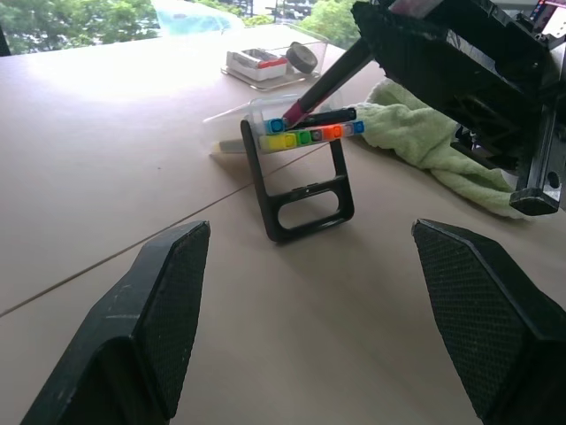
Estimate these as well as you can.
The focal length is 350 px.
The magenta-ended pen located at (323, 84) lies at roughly 7.0 inches from the camera.
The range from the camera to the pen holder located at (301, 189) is 10.4 inches.
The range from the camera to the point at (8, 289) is 8.1 inches.
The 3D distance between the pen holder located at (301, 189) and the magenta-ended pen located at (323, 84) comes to 3.9 inches.
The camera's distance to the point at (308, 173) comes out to 13.8 inches.
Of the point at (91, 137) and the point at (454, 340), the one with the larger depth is the point at (91, 137).
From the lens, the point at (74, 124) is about 14.3 inches away.
